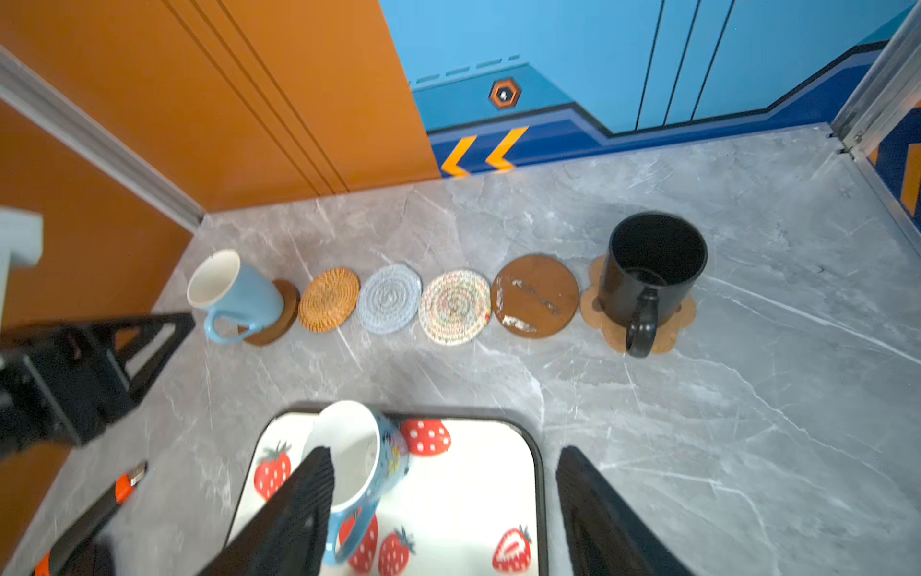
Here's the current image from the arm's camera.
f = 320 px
The distance from the gripper fingertips to the small wooden disc @ (535, 289) is what in centimeters? -> 34.3 cm from the fingertips.
